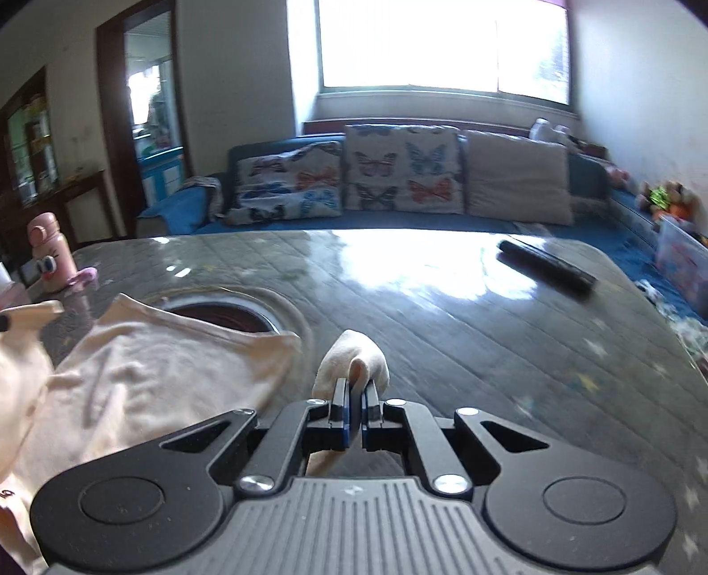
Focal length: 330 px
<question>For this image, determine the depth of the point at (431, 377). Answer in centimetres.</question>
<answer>27.3cm</answer>
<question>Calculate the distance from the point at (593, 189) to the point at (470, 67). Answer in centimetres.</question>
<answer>135.8cm</answer>
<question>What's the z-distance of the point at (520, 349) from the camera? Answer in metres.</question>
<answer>0.294m</answer>
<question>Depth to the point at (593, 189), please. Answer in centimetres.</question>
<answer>149.8cm</answer>
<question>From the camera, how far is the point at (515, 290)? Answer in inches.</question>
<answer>15.2in</answer>
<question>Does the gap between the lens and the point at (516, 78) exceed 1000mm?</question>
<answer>Yes</answer>
